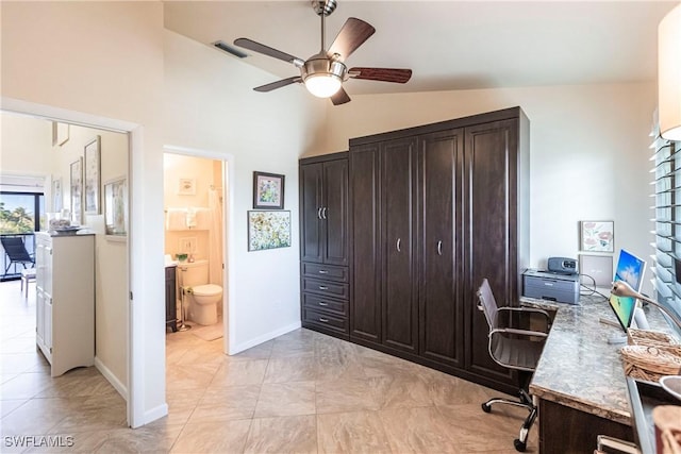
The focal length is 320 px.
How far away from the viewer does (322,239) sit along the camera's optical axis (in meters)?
4.05

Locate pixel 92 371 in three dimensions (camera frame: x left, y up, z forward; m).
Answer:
(2.44, -1.42, 3.12)

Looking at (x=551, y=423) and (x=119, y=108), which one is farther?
(x=119, y=108)

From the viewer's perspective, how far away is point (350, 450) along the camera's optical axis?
2.05 metres

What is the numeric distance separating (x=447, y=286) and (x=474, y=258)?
1.22 ft

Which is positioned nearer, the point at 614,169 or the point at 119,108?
the point at 119,108

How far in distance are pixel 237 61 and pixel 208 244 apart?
8.70ft

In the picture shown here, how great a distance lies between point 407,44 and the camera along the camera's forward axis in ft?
8.44

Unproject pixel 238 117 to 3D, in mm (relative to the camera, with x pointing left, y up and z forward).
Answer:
(1128, 1216, 3533)

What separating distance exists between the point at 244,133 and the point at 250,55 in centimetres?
79

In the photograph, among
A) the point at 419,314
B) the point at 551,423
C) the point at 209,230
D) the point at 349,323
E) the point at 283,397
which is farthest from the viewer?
the point at 209,230

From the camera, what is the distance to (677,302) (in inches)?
78.3

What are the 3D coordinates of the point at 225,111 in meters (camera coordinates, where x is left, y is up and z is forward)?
(1.23, 1.24, 3.39)

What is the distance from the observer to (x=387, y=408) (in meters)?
2.48

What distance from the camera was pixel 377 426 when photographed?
2270mm

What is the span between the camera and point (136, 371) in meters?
2.28

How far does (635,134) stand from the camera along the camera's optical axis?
8.73 ft

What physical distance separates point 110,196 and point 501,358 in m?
3.57

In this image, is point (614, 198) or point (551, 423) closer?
point (551, 423)

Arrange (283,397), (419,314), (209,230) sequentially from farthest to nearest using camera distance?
1. (209,230)
2. (419,314)
3. (283,397)

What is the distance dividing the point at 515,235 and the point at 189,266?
4066 mm

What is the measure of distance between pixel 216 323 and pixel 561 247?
14.0 ft

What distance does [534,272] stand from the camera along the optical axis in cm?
278
